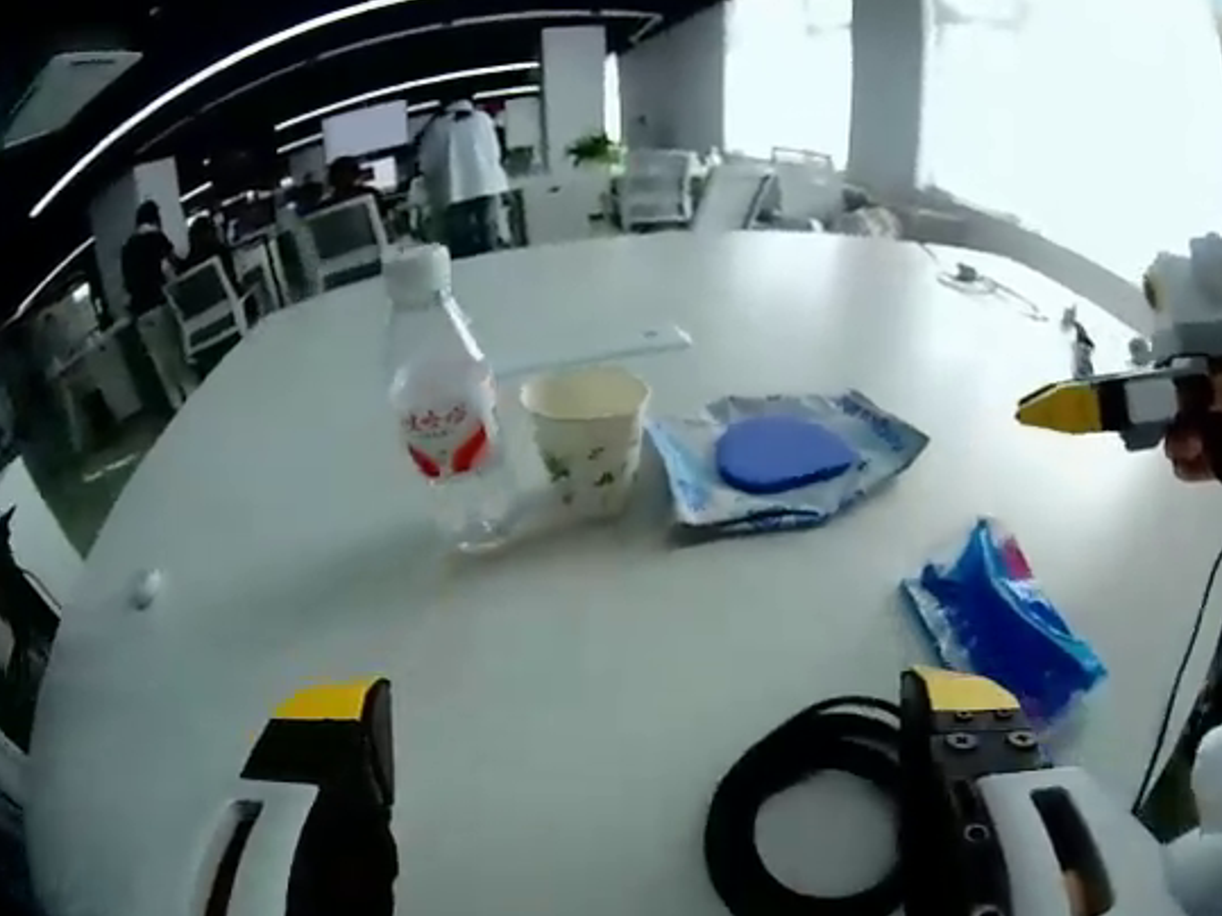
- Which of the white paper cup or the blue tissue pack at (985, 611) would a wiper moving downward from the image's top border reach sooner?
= the white paper cup
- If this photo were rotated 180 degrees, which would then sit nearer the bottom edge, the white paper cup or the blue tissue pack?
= the white paper cup
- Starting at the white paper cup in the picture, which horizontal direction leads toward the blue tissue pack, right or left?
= right
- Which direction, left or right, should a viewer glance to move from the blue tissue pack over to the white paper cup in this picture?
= left
